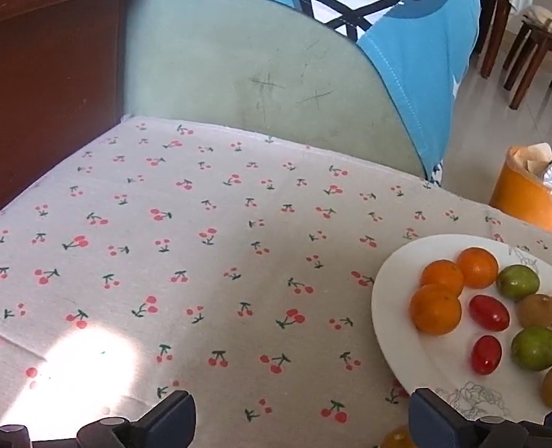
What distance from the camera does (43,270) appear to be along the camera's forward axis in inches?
10.61

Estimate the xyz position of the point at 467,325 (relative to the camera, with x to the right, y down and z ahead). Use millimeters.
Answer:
(128, 66, 285)

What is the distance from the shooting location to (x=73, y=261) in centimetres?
28.1

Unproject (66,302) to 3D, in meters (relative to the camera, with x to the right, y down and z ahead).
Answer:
(-0.125, 0.043, 0.253)

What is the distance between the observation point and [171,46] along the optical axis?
1.397 ft

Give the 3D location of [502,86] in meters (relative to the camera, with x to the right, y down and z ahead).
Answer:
(1.223, -0.795, 2.258)

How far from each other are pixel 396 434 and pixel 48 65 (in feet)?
1.172

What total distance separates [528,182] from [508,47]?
2.567 meters

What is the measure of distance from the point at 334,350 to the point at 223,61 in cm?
29.2

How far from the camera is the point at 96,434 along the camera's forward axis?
3.39 inches

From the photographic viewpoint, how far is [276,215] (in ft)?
1.176

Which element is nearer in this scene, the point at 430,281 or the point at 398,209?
the point at 430,281

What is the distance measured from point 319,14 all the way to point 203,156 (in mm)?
162

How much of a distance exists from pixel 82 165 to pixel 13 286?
145 mm

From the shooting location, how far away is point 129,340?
0.791 ft

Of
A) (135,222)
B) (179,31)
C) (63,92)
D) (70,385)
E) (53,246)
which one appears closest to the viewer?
(70,385)

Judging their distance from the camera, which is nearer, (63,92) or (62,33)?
(62,33)

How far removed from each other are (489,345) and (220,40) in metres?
0.344

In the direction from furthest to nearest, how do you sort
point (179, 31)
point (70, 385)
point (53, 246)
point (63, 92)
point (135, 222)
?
point (179, 31), point (63, 92), point (135, 222), point (53, 246), point (70, 385)

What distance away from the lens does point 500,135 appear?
161.5 centimetres

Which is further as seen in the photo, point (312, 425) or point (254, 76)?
point (254, 76)

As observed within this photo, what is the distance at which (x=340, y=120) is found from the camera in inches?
16.42

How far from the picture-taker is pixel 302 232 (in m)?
0.348
